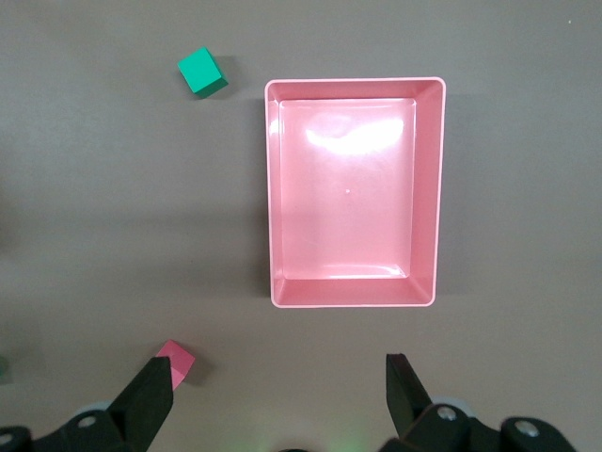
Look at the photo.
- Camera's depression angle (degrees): 79°
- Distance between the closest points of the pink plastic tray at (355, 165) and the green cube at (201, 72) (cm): 7cm
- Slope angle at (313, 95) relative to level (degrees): 81°
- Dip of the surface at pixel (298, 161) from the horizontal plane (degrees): 1°
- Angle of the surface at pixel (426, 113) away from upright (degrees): 7°
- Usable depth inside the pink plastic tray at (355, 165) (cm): 9cm
